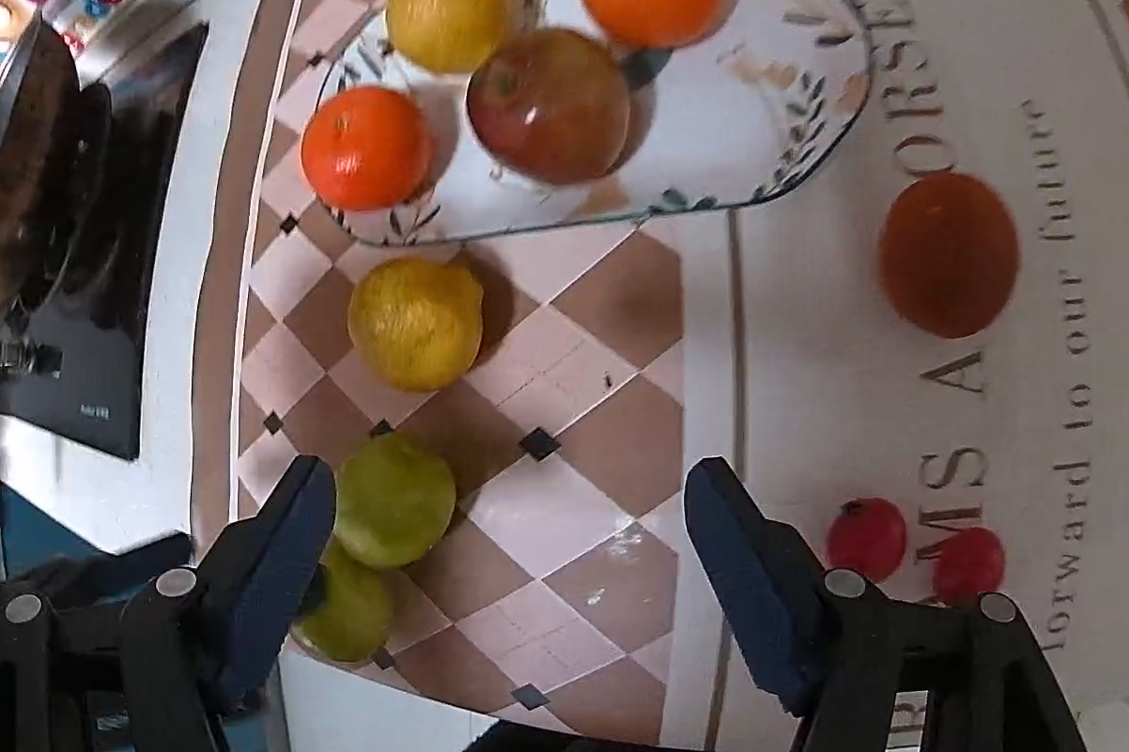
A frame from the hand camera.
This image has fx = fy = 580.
To centre the dark orange fruit at <947, 254> by trimming the frame, which side should I trim, right or left?
Answer:
left
To bring the red apple at <549, 103> into the middle of the view after focusing on the dark orange fruit at <947, 254>, should I tell the operator to pan left or right?
Answer:
left
Advising a photographer using on-camera flash on two matching objects: which risks being overexposed, the dark orange fruit at <947, 254> or the lemon at <447, 10>?
Answer:
the dark orange fruit
If the robot must leave behind whichever item appears nearer the bottom of the photo, which of the red apple at <549, 103> or the dark orange fruit at <947, 254> does it take?
Answer:
the red apple
